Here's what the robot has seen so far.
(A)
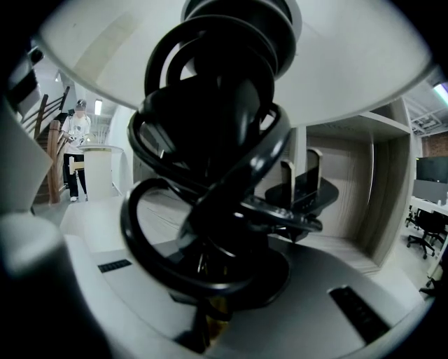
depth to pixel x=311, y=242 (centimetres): 14
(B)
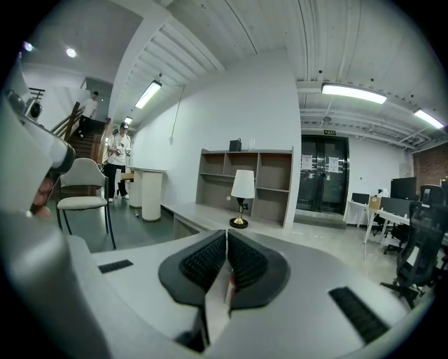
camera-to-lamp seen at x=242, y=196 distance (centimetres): 51
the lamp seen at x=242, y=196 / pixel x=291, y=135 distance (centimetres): 52
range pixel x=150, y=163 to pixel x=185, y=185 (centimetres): 105
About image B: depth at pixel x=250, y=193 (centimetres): 51
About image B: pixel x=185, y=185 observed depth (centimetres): 109
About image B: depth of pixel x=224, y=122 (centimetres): 87
